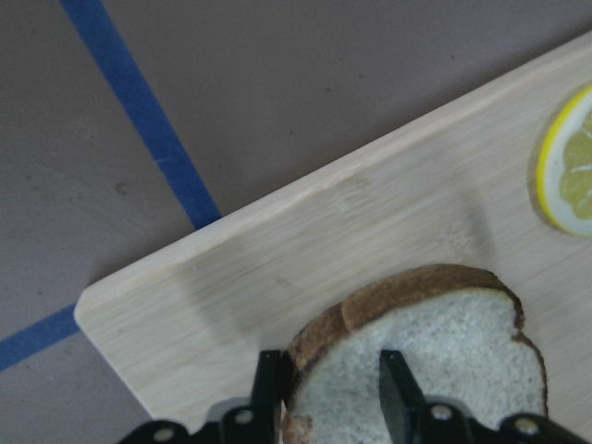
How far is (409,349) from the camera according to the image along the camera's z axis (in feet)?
0.464

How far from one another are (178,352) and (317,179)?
72mm

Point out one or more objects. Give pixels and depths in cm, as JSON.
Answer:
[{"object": "lemon slice", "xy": [570, 176], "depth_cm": 15.0}, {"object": "bread", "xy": [436, 351], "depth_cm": 14.5}]

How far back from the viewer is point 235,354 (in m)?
0.146

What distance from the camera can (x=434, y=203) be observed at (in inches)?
5.72

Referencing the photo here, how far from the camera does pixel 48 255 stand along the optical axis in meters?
0.137

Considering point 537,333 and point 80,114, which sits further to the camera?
point 537,333

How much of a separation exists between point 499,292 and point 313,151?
7.8cm

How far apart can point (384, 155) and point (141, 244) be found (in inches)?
3.33

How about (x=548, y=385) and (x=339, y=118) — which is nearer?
(x=339, y=118)

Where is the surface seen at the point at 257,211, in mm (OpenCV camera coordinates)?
(-13, -3, 136)

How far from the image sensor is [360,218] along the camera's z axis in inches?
5.54

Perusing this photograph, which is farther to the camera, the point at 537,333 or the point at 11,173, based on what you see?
the point at 537,333

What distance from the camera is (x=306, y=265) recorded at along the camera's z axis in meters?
0.142

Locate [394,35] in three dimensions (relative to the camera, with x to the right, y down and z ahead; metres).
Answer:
(0.031, -0.060, 0.139)

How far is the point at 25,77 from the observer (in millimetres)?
120

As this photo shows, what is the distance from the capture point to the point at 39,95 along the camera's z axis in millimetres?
123

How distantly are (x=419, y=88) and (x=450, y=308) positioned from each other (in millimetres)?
74
